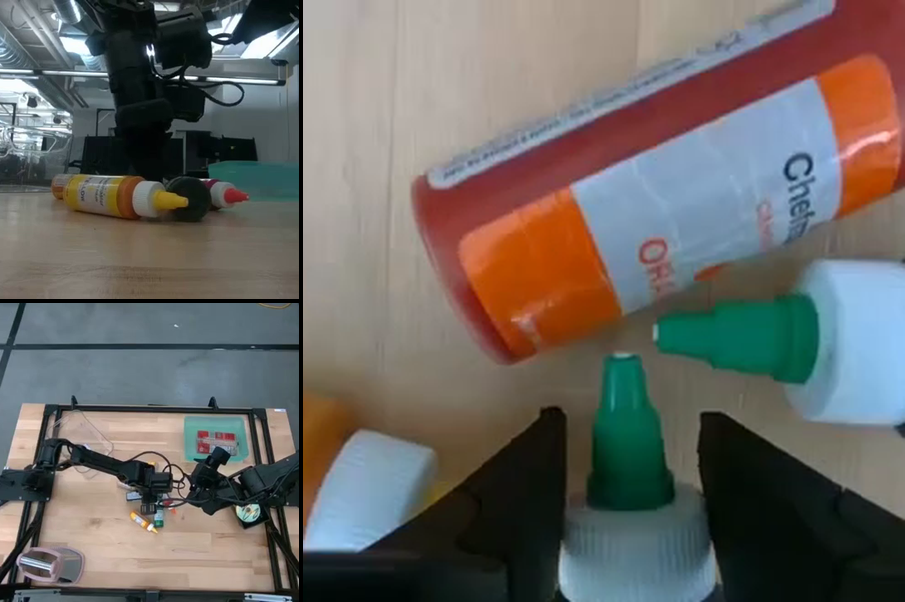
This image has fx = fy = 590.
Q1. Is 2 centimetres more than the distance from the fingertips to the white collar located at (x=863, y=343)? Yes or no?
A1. No.

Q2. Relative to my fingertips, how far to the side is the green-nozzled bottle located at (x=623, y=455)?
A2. Left 0.2 centimetres.

